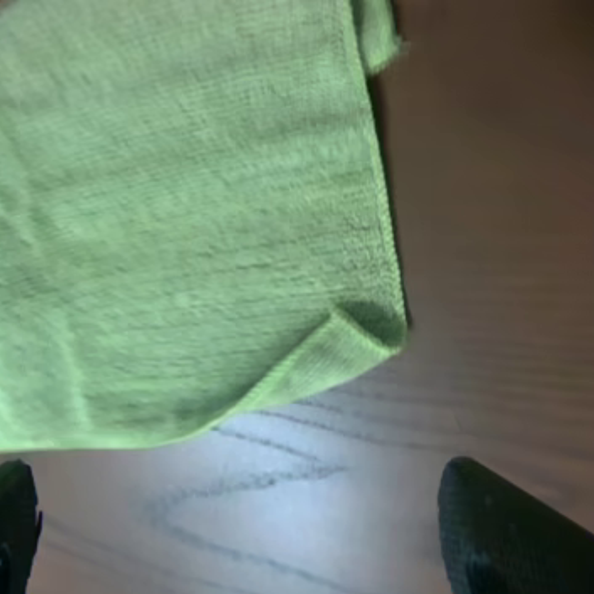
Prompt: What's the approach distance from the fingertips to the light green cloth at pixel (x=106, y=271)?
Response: Looks like 0.159 m.

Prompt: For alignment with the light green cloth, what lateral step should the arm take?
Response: Best guess: 0.057 m to the left.

